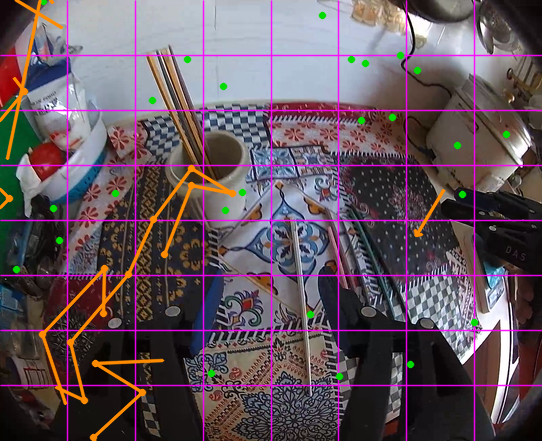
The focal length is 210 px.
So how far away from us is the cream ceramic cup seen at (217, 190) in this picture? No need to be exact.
19 cm

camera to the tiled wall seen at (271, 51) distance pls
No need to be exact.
27 cm

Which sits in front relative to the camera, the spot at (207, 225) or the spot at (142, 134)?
The spot at (207, 225)

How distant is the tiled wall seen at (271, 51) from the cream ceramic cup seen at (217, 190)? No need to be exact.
27 cm

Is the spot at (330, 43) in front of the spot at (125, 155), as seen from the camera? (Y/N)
Y

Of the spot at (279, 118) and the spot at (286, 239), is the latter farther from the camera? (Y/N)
N

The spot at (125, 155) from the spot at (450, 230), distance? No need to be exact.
65 cm

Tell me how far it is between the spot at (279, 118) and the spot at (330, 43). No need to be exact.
19 cm

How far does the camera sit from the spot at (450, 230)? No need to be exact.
31 cm

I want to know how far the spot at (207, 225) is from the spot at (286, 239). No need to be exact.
10 cm

